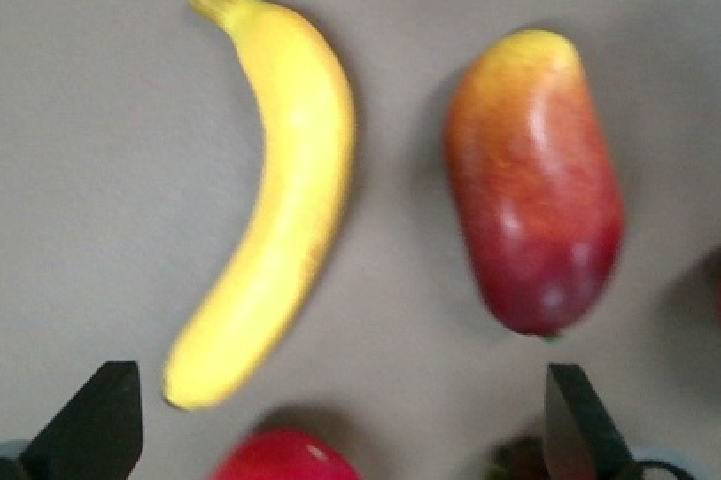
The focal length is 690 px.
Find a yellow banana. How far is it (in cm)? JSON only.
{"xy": [293, 69], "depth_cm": 28.1}
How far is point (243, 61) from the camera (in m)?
0.29
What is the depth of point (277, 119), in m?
0.28
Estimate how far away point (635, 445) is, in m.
0.32
